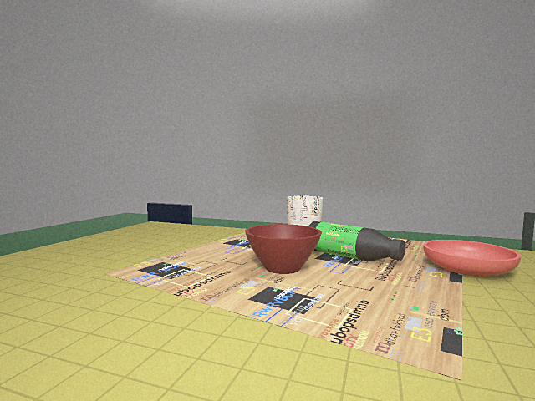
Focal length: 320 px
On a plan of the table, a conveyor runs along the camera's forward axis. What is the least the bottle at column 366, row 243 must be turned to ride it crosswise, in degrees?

40°.

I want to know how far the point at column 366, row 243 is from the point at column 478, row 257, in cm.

18cm.

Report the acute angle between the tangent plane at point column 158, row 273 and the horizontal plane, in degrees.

0°.

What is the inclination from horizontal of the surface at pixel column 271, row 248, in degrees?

65°.

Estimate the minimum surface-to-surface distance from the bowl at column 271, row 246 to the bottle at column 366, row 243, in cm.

4cm.

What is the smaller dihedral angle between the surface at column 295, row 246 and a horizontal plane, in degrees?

69°.

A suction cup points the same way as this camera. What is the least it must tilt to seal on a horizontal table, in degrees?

84°.

